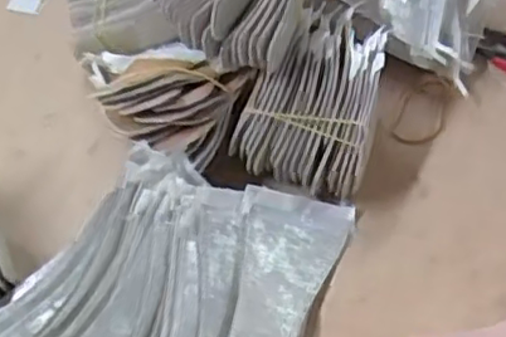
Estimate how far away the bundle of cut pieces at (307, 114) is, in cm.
48.8
